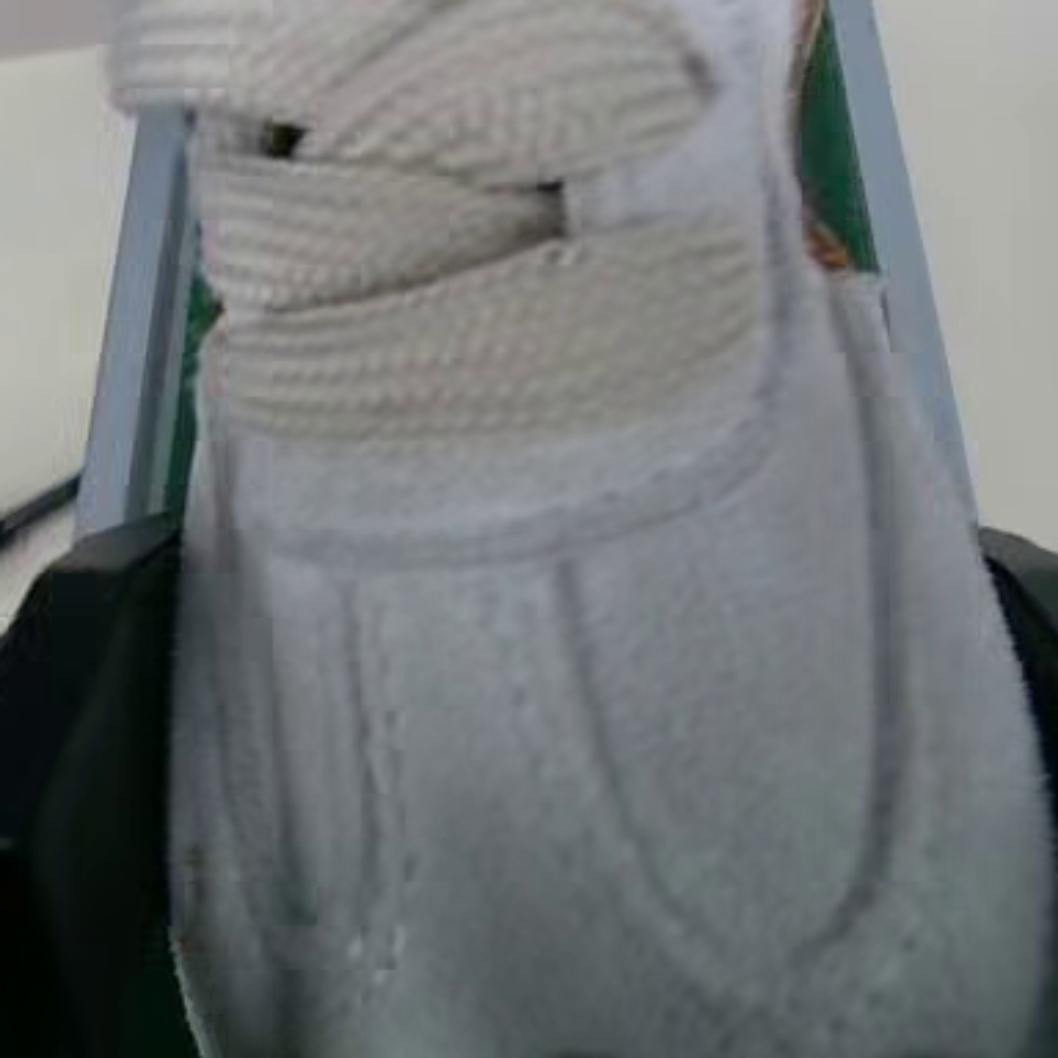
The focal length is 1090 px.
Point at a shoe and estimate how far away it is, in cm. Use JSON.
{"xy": [563, 654], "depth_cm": 6.3}
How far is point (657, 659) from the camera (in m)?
0.063
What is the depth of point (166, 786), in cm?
7.6
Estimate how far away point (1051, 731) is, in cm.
6.8
